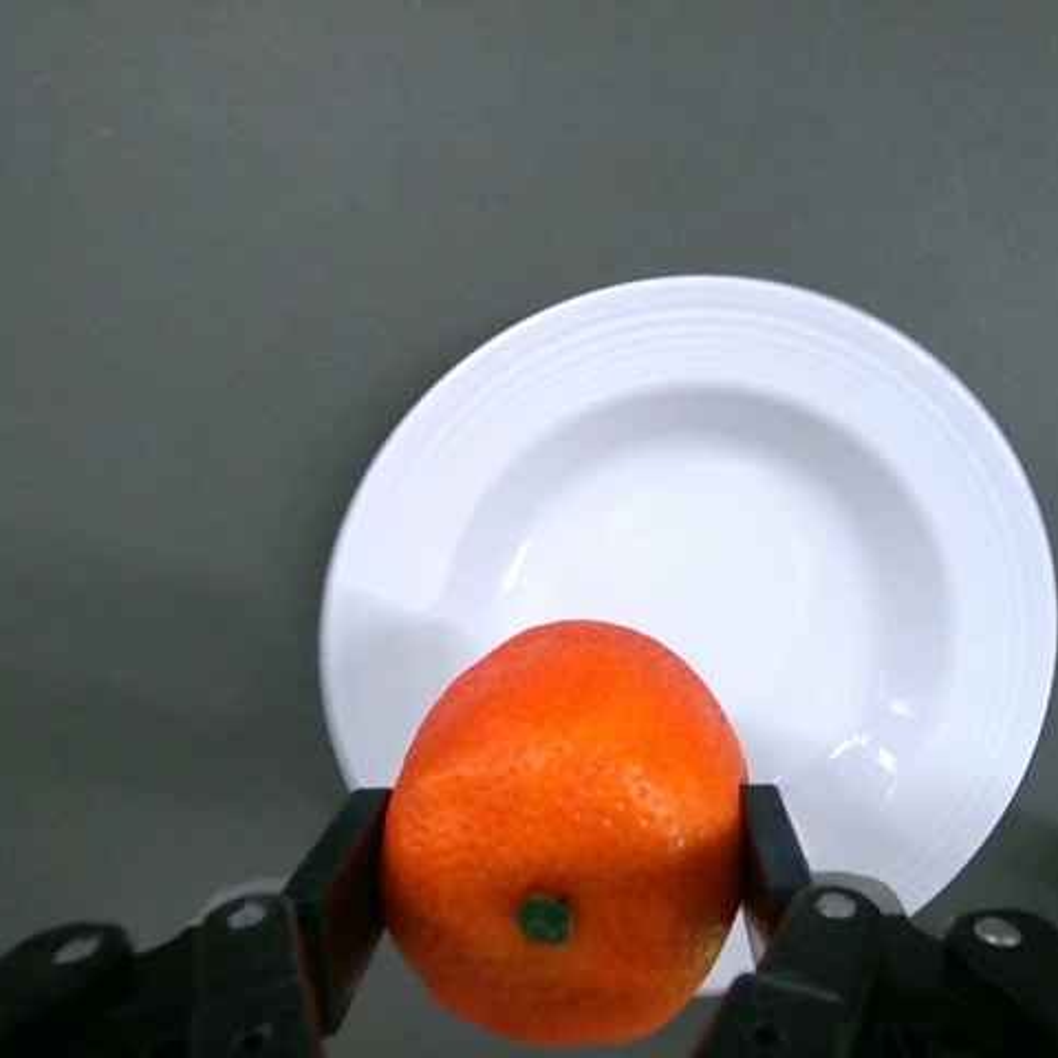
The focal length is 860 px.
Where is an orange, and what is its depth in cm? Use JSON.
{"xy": [565, 827], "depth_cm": 12.6}
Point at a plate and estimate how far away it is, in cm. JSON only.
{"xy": [748, 532], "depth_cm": 27.2}
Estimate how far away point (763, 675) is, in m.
0.278
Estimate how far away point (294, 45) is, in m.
0.254
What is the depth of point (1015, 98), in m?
0.269
